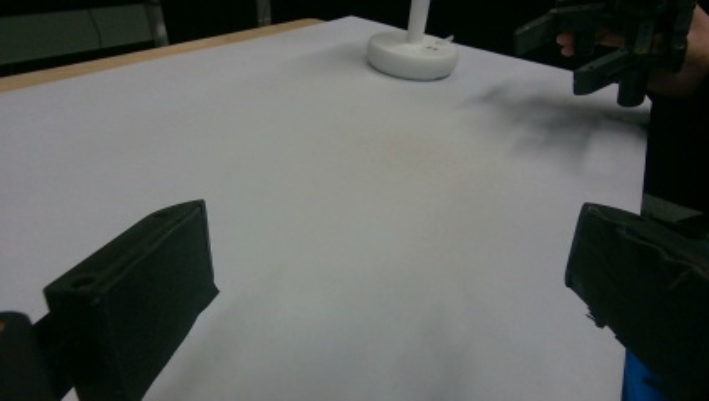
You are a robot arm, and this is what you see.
**distance from camera to the spot at pixel [325, 121], in centimetres? Round it. Just the number.**
34

**At what distance from the camera does the spot at pixel [66, 111] appear, in centimetres? Round it. Just the number.**
31

**Compute the depth of the spot at pixel [661, 47] in camera coordinates. Answer in centimetres. Round it. Just the number.**
29

**Which one is less deep in the scene, the spot at pixel [351, 299] or the spot at pixel [372, 47]?**
spot at pixel [351, 299]

